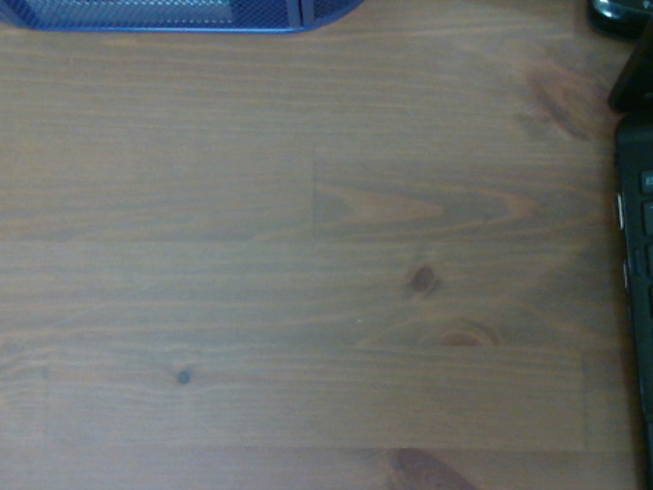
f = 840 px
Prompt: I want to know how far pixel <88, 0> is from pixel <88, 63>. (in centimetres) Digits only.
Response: 3.5

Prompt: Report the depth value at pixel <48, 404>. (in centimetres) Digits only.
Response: 39.5

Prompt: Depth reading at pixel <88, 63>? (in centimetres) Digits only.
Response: 41.8

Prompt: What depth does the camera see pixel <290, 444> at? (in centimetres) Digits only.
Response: 38.9

